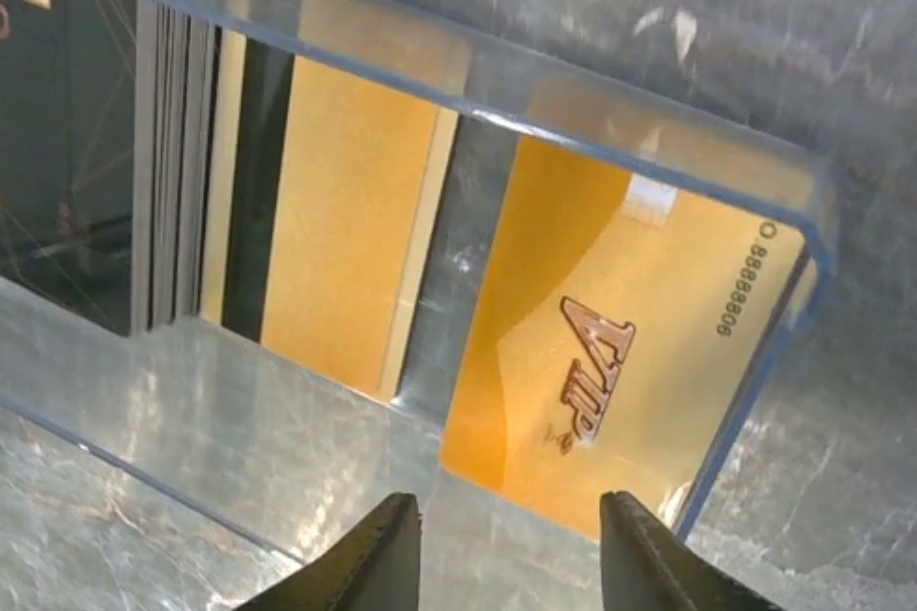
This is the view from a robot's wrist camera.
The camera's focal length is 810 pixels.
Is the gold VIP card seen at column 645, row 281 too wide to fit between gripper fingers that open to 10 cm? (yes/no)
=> no
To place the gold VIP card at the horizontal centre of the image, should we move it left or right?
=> left
